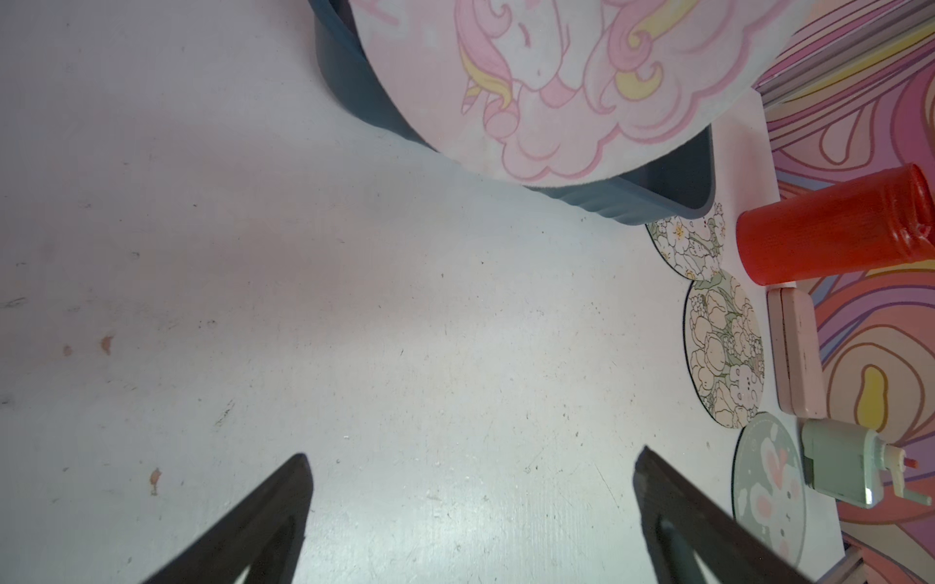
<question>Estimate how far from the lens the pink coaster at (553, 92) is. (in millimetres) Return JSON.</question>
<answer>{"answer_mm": 149}</answer>
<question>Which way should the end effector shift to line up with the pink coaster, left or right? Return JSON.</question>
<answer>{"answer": "right"}</answer>
